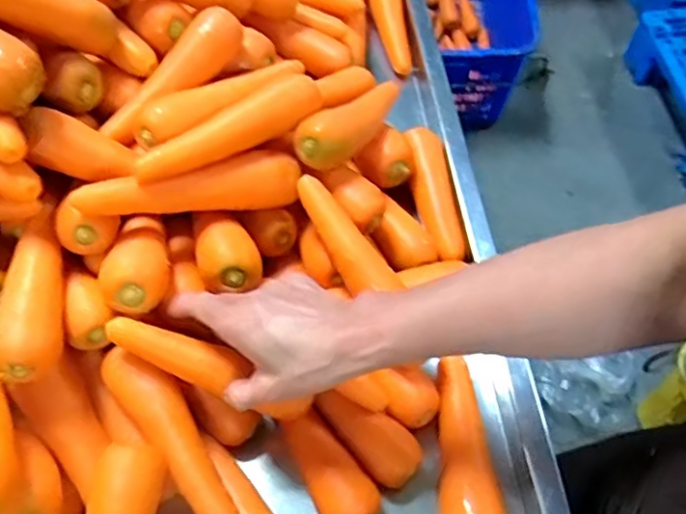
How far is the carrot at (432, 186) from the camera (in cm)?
61.0
